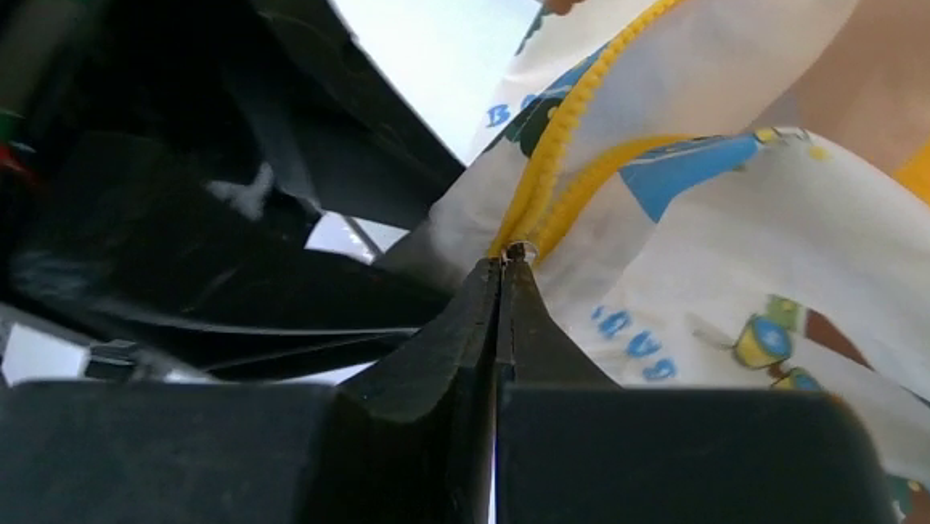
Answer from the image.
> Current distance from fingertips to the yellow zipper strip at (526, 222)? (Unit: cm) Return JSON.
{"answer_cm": 1.6}
